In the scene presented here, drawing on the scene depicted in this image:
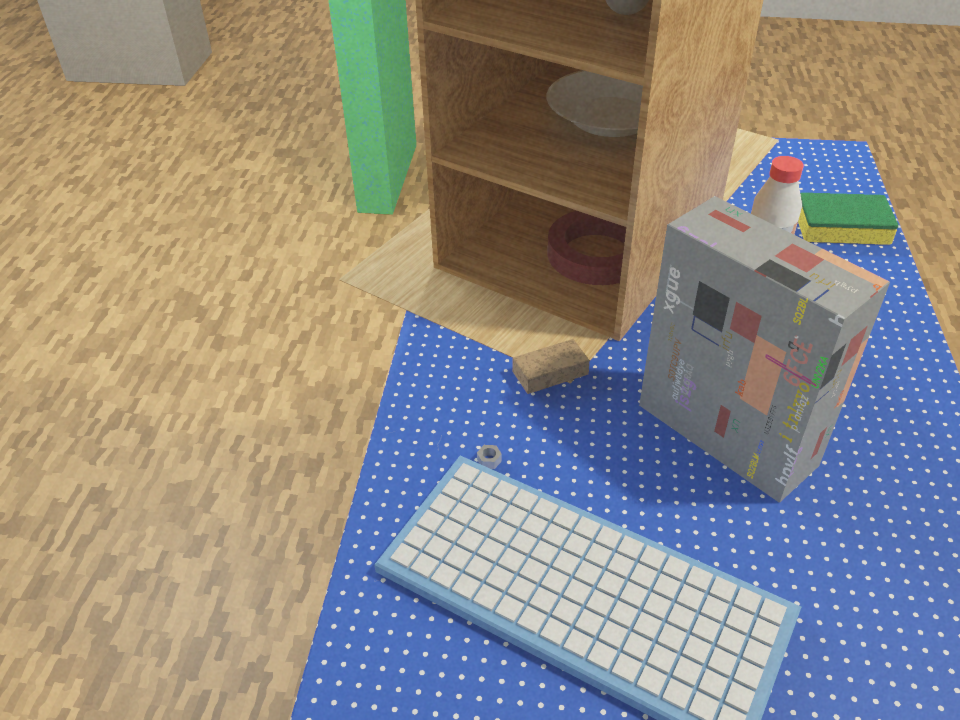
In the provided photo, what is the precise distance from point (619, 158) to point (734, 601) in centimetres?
44.5

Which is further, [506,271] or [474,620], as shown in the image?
[506,271]

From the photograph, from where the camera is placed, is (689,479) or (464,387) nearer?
(689,479)

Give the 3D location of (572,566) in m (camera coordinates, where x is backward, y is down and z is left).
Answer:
(-0.678, 0.161, -0.072)

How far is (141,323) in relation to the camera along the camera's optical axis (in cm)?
237.2

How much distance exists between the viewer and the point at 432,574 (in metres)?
0.68

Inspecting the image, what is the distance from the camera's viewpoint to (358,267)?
98.9 cm

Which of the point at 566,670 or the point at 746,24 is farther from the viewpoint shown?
the point at 746,24

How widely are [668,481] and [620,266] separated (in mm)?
270

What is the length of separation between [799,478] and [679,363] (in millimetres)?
140

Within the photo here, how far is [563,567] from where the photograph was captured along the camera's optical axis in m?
0.68

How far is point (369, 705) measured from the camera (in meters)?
0.62

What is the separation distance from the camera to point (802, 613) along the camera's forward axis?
0.66 meters

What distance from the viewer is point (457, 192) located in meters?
0.95

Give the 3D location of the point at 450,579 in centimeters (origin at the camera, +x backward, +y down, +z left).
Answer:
(-67.1, 16.9, 2.3)

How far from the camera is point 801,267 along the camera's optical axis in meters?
0.64

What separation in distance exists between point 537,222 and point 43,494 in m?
1.46
